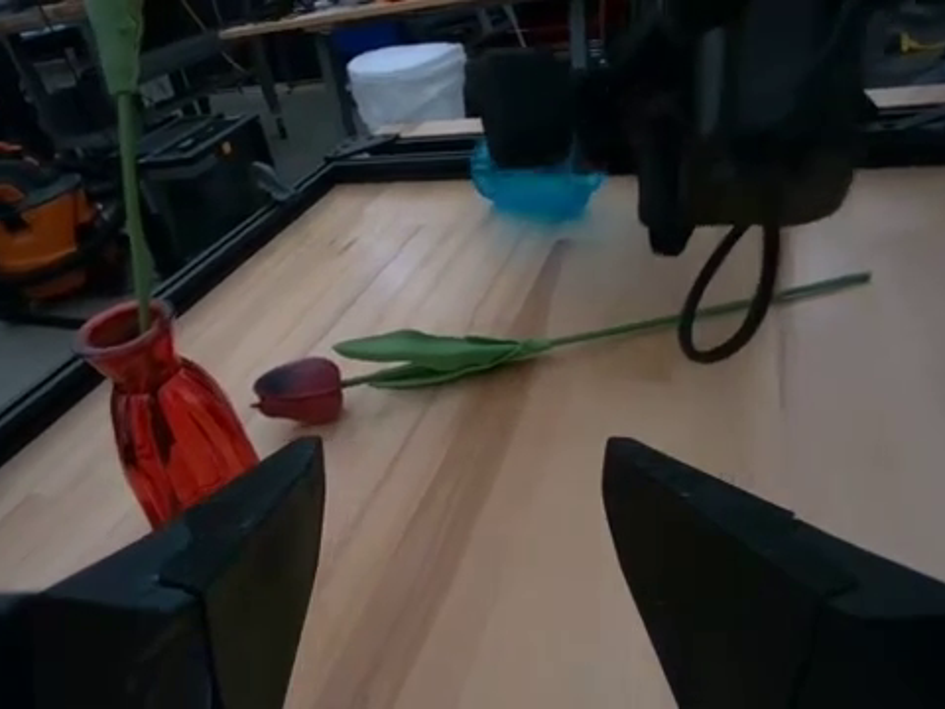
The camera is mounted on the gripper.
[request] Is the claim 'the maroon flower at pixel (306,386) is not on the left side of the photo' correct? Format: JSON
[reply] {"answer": "no"}
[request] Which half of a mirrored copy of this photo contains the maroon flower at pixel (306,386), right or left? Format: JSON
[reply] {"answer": "right"}
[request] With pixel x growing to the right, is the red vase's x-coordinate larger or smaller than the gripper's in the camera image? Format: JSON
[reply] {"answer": "smaller"}
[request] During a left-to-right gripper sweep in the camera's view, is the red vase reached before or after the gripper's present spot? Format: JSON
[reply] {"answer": "before"}
